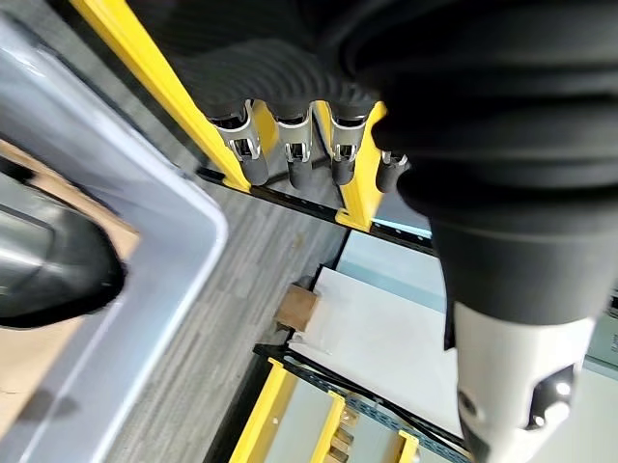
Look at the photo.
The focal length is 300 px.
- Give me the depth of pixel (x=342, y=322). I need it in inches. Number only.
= 63
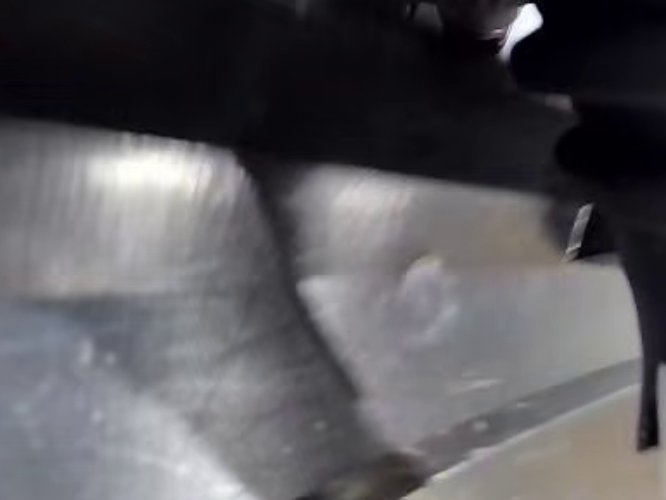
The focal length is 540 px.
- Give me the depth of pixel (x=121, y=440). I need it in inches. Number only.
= 4
